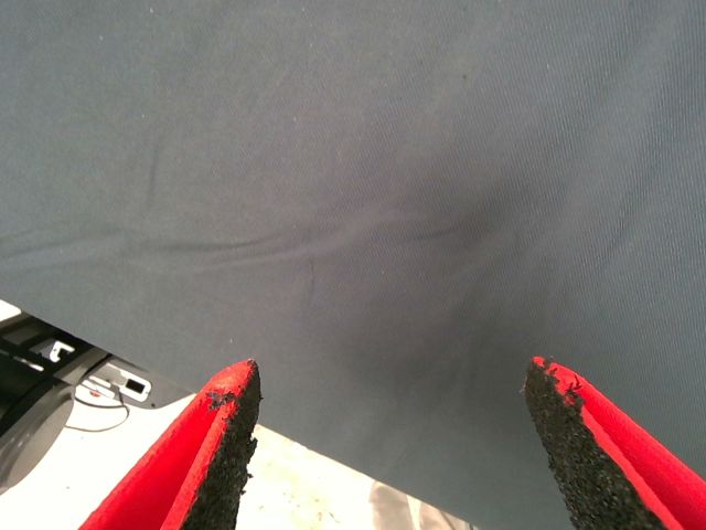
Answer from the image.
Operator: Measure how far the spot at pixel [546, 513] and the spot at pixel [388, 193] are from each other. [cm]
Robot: 20.4
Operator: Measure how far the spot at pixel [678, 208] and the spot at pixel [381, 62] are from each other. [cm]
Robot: 13.4
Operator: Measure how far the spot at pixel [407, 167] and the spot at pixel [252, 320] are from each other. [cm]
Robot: 10.0
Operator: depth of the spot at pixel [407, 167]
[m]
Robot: 0.170
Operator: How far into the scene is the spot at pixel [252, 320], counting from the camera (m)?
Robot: 0.200
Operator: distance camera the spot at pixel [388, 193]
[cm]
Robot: 17.5
